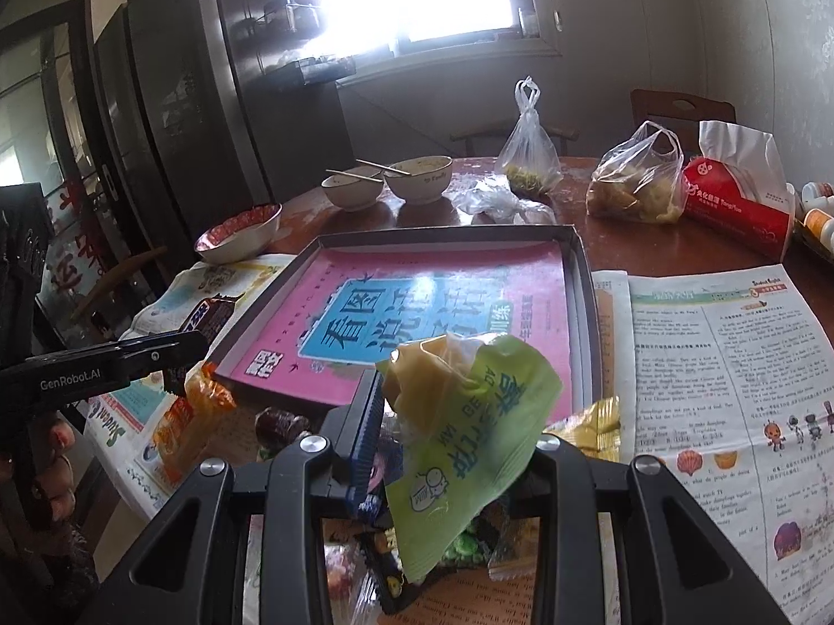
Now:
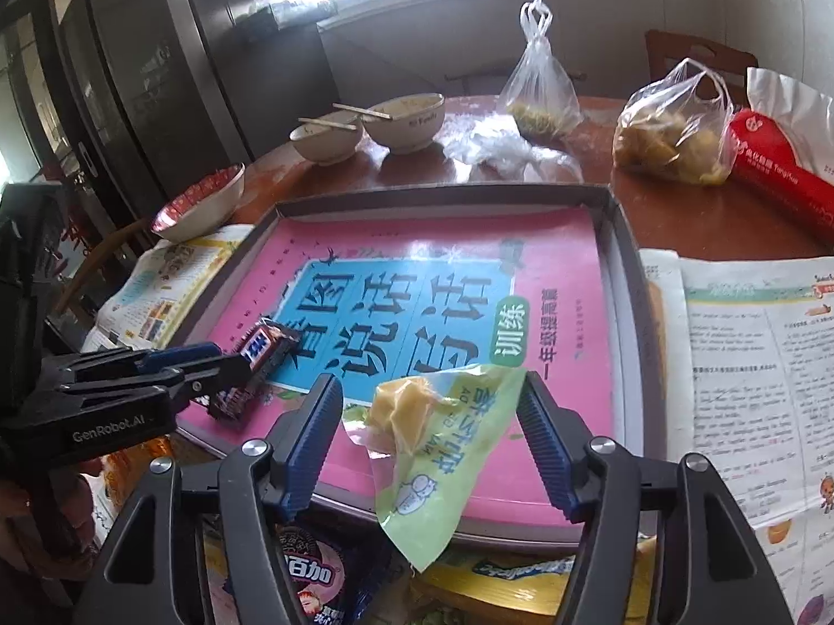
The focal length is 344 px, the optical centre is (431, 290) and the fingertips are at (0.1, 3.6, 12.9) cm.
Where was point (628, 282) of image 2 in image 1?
[583, 290]
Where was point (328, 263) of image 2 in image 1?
[364, 281]
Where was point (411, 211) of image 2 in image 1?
[427, 245]
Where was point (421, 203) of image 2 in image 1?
[434, 240]
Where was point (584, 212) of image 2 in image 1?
[555, 245]
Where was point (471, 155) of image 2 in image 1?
[473, 206]
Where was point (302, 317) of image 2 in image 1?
[345, 316]
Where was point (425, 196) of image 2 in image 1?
[438, 234]
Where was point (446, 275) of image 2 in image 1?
[454, 288]
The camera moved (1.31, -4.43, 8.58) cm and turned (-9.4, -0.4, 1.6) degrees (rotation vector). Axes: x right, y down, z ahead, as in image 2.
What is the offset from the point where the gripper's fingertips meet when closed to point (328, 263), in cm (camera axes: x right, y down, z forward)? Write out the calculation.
Match in image 1: (364, 281)
Lens distortion: small
Corrected for the turn = (364, 281) rotated by (9.4, 0.4, -1.6) degrees = (364, 226)
Shift in y = 226 - 263 = -37 px
Pixels from centre = 226 - 290 = -64 px
Depth = (focal length * move down - pixels from centre * move ahead) / shift = (344 * (-4.43) - (-64) * 8.58) / (-37) = (-1523.92 - (-549.12)) / (-37) = -974.8 / (-37) = 26.3 cm
Right of the camera ~ -8.1 cm
Down from the camera ~ -2.1 cm
Offset = (right, down, depth) - fingertips = (-8.1, -2.1, 26.3) - (0.1, 3.6, 12.9) = (-8.2, -5.7, 13.4) cm
Would the fingertips close on that exact spot? no
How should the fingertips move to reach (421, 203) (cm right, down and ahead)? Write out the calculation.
Match in image 1: (434, 240)
Lens distortion: too large to triangulate
Depth by eye ~ 27.5 cm
Right of the camera = (x - centre x) * depth / focal length = (421 - 431) * 27.5 / 344 = -0.8 cm
Down from the camera = (y - centre y) * depth / focal length = (203 - 290) * 27.5 / 344 = -7.0 cm
Offset = (right, down, depth) - fingertips = (-0.8, -7.0, 27.5) - (0.1, 3.6, 12.9) = (-0.9, -10.6, 14.6) cm
Would the fingertips close on that exact spot? no
